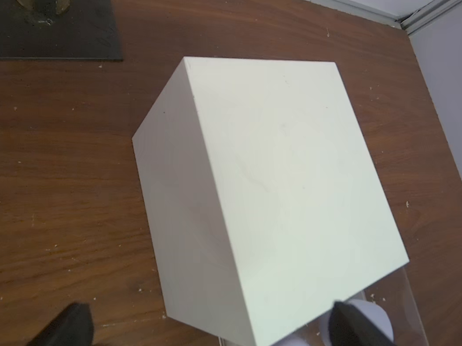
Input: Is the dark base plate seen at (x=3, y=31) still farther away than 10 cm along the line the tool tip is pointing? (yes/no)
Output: Yes
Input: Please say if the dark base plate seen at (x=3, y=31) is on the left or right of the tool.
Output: Left
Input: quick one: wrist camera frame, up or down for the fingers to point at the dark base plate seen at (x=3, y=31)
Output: Up
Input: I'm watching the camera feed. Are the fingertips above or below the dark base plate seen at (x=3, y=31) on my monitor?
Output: Below
